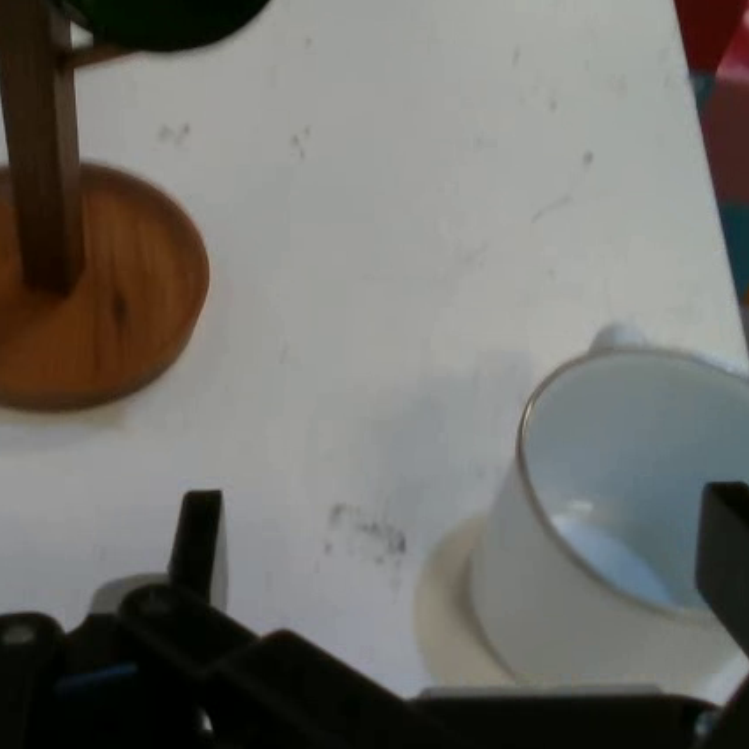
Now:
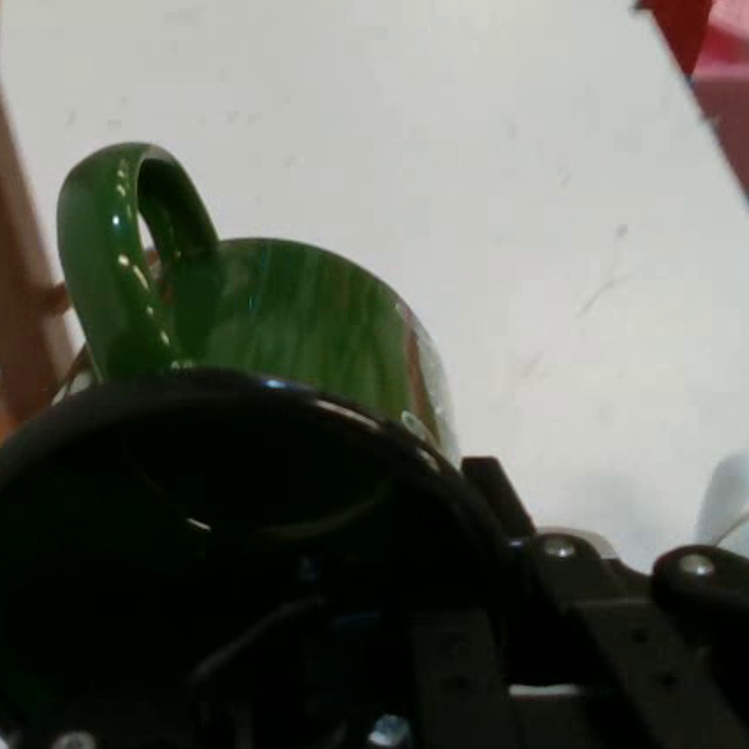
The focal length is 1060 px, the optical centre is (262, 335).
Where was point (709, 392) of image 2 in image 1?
[622, 305]
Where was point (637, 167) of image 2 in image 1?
[616, 111]
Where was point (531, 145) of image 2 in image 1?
[528, 74]
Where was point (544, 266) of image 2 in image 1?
[509, 176]
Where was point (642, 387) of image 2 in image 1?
[566, 290]
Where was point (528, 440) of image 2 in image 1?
[454, 312]
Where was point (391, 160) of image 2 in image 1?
[398, 62]
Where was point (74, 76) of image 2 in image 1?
out of view
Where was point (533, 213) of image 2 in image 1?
[512, 131]
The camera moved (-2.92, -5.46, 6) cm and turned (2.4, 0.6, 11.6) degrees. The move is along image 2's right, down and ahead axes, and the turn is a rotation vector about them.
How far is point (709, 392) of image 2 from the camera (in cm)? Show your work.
Same point in image 1: (622, 305)
Lens distortion: small
With the camera's turn undone = (622, 305) rotated by (-2.4, -0.6, -11.6) degrees = (600, 279)
Parallax in y = 279 - 392 = -113 px
Pixels from centre = 279 - 335 = -56 px
Depth = (focal length × move down - pixels from centre × move ahead) / parallax = (1060 × (-5.46) - (-56) × 6) / (-113) = (-5787.6 - (-336)) / (-113) = -5451.6 / (-113) = 48.2 cm
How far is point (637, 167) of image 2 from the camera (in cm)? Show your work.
Same point in image 1: (616, 111)
Lens distortion: small
With the camera's turn undone = (616, 111) rotated by (-2.4, -0.6, -11.6) degrees = (553, 93)
Parallax in x = 553 - 637 = -84 px
Pixels from centre = 553 - 262 = 291 px
Depth = (focal length × move right - pixels from centre × move ahead) / parallax = (1060 × (-2.92) - 291 × 6) / (-84) = (-3095.2 - 1746) / (-84) = -4841.2 / (-84) = 57.6 cm
